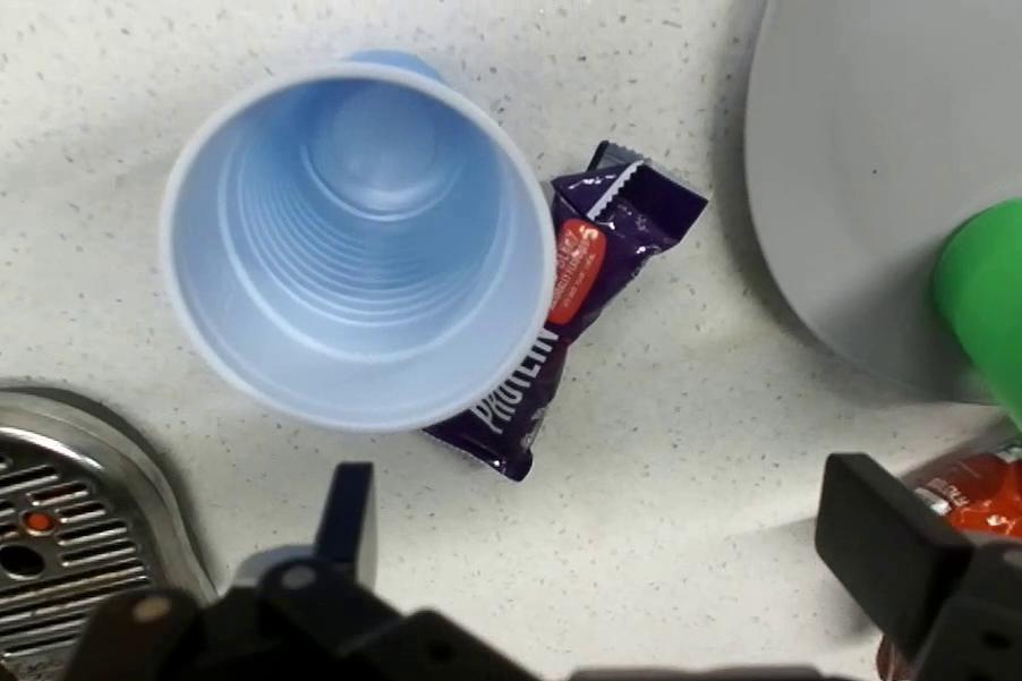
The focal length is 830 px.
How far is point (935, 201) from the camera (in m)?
0.305
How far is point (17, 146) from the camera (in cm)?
29.4
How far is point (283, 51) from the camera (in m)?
0.277
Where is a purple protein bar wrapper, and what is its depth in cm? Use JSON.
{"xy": [623, 207], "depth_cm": 28.0}
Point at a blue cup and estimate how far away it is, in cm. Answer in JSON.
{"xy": [357, 245], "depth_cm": 28.7}
